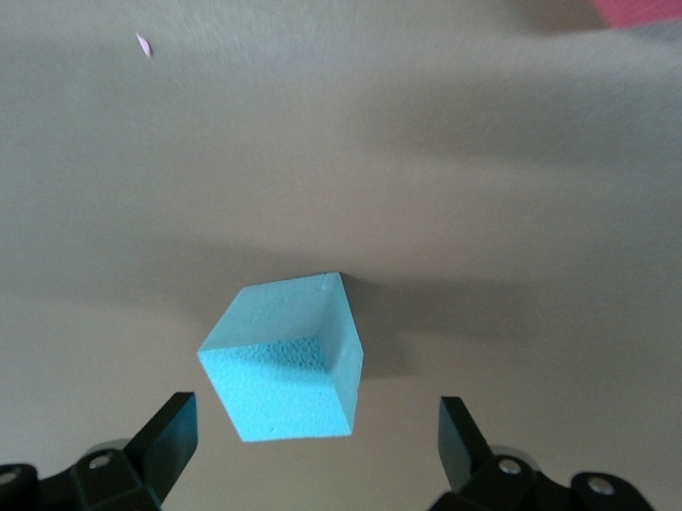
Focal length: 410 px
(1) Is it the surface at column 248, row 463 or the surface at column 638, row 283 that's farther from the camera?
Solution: surface at column 248, row 463
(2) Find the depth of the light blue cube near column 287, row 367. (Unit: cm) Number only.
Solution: 18.4
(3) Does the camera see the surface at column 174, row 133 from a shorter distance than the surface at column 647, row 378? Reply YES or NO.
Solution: YES
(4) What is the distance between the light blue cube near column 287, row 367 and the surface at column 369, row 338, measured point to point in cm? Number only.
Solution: 7.4
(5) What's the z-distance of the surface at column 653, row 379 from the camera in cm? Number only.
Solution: 23.6
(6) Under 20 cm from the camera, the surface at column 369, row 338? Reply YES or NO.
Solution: NO
